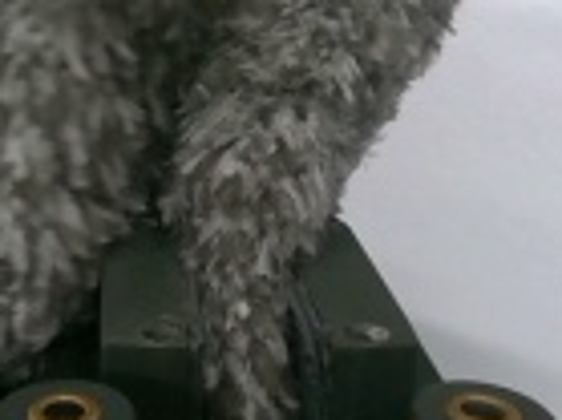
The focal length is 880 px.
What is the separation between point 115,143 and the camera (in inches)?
3.70

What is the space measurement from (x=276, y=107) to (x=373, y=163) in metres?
0.119

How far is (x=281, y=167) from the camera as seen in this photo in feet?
0.311

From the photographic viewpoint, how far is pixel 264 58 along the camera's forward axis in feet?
0.334

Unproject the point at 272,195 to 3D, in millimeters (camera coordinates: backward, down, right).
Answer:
(-93, -1, -1)

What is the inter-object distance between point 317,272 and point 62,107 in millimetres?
32

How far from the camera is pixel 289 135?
96 mm

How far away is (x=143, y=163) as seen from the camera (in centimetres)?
10.1

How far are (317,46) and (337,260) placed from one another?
26mm

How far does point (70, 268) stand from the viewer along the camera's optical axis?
0.090 metres

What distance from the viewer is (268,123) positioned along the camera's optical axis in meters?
0.096

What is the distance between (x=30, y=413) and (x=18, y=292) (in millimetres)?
21

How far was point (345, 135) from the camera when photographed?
0.349 ft

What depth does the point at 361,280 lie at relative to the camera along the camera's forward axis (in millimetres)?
89

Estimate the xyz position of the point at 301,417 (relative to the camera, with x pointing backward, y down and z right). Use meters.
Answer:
(-0.083, 0.020, 0.002)

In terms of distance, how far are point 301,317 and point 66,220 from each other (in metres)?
0.026

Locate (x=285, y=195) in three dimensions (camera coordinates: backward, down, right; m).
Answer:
(-0.093, -0.001, 0.000)
